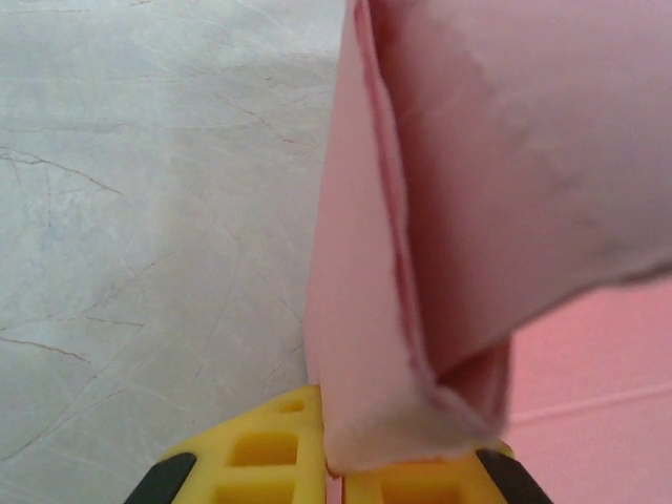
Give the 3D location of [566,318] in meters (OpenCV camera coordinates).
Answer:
(0.082, 0.023, 0.143)

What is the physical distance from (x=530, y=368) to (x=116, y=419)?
0.13 metres

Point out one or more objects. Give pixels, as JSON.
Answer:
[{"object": "paper box", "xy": [504, 189]}]

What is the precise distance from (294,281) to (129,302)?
5.1 cm

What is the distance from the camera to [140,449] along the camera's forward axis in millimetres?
112

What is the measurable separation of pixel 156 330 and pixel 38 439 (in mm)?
40

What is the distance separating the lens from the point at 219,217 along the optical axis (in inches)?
5.47

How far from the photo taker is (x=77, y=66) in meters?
0.15

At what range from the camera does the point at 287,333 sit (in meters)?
0.13

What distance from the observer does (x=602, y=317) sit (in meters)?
0.14

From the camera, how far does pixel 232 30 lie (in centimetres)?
16.9

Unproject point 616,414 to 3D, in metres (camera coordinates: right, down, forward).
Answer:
(0.096, 0.054, 0.136)

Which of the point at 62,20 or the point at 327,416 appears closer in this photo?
the point at 327,416

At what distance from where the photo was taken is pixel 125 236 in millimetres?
132

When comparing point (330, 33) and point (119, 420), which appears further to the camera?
point (330, 33)

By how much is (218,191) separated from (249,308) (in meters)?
0.04

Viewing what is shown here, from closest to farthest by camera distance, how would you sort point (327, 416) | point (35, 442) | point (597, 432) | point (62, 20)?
point (327, 416) → point (35, 442) → point (597, 432) → point (62, 20)

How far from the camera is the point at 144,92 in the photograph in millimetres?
153
